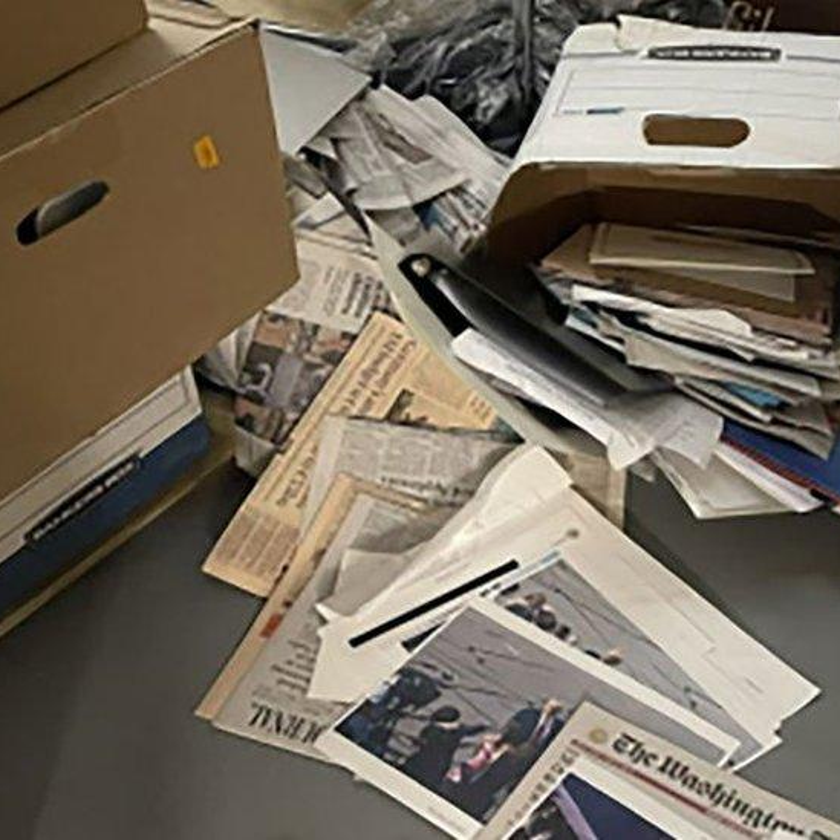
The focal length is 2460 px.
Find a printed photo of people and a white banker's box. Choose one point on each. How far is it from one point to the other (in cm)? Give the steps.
Printed photo of people: at (485, 713), depth ≈ 196.0 cm
White banker's box: at (704, 144), depth ≈ 208.6 cm
Offset in the image plane ≈ 50.3 cm
Depth offset = 208.6 − 196.0 = 12.6 cm
Total distance = √(offset in the image plane² + depth offset²) = √(50.3² + 12.6²) = 51.9 cm
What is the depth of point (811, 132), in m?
2.028
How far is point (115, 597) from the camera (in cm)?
207.2
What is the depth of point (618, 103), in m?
2.101
